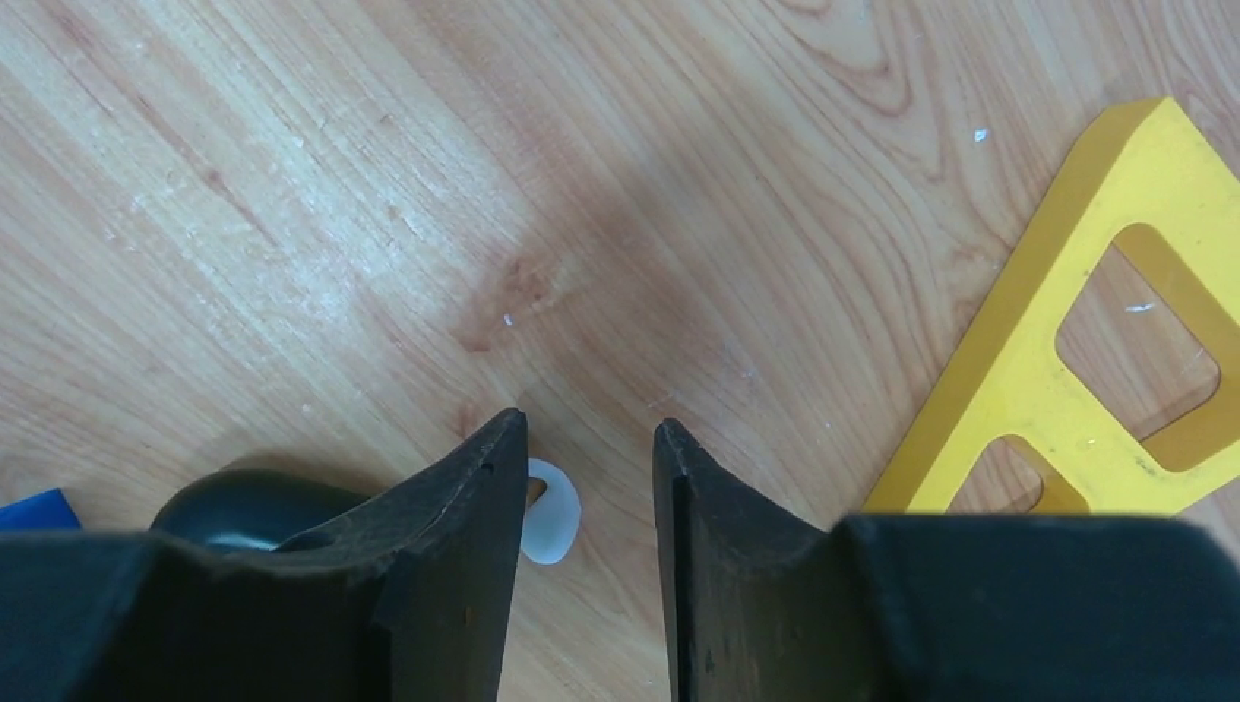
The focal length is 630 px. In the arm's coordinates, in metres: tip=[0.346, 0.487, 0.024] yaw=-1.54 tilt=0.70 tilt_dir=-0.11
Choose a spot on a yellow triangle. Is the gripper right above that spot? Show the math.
Yellow triangle: at (1142, 193)
Where the gripper would land: (587, 418)
Error right in the image ≈ 0.123 m
Error up in the image ≈ 0.052 m
Image right, in the arm's axes = (cos(yaw), sin(yaw)) = (cos(-1.54), sin(-1.54)) = (0.031, -1.000)
Image up, in the arm's axes = (-sin(yaw), cos(yaw)) = (1.000, 0.031)
Move = error right · image right + error up · image up = 0.123 · (0.031, -1.000) + 0.052 · (1.000, 0.031) = (0.056, -0.121) m
New position = tip + move = (0.346, 0.487) + (0.056, -0.121) = (0.402, 0.366) m
Distance to move = √(0.056² + (-0.121)²) = 0.133 m
Lined up (within 0.02 m)? 0.133 ≥ 0.02, so no
